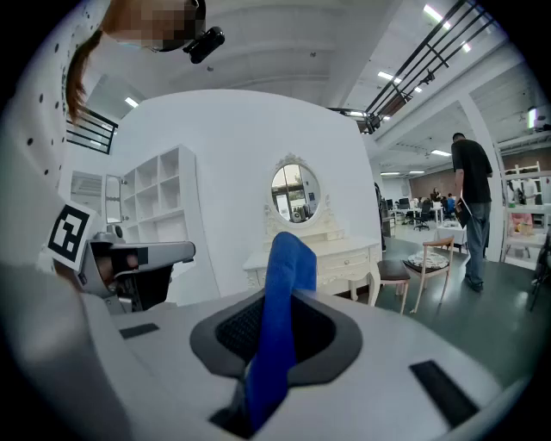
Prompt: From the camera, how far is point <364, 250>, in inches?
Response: 31.7

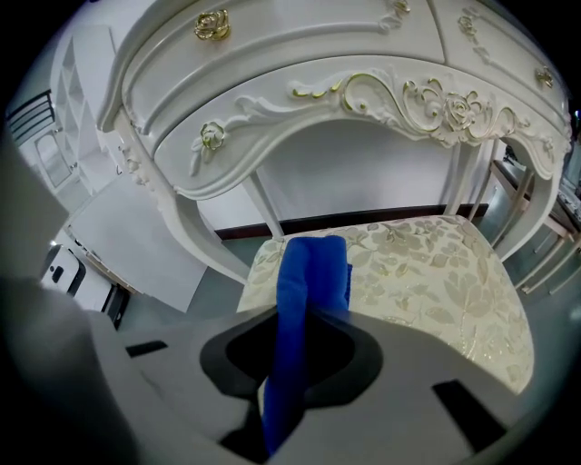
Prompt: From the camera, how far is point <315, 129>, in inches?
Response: 17.0

